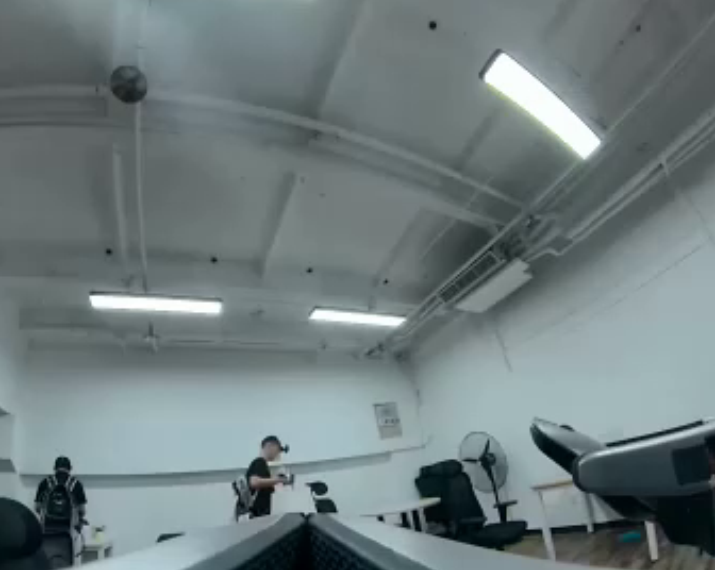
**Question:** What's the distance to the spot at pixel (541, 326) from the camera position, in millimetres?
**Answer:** It's about 3900 millimetres away.

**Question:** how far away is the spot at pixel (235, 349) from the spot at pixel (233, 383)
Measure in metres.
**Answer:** roughly 0.525 metres

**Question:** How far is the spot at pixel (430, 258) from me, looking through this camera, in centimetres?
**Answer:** The spot at pixel (430, 258) sits about 433.6 centimetres away.

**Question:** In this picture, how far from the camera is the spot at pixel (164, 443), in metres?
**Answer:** Depth: 3.217 metres.

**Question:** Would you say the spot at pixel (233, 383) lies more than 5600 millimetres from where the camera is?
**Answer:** nope

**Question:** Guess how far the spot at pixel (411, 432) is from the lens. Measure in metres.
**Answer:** Maybe 5.106 metres.

